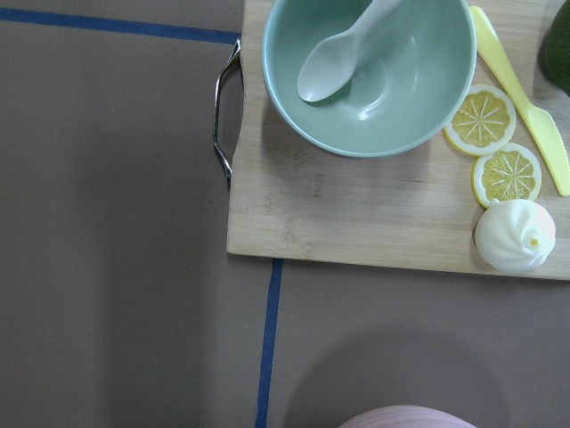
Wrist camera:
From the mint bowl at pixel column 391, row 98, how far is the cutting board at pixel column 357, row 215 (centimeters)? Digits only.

9.5

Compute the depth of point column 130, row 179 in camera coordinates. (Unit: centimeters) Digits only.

34.3

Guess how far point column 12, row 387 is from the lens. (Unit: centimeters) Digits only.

34.9

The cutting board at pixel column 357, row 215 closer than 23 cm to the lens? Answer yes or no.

No.

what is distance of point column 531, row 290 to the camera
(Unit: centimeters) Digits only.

35.3

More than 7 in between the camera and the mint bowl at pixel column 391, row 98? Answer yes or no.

Yes.

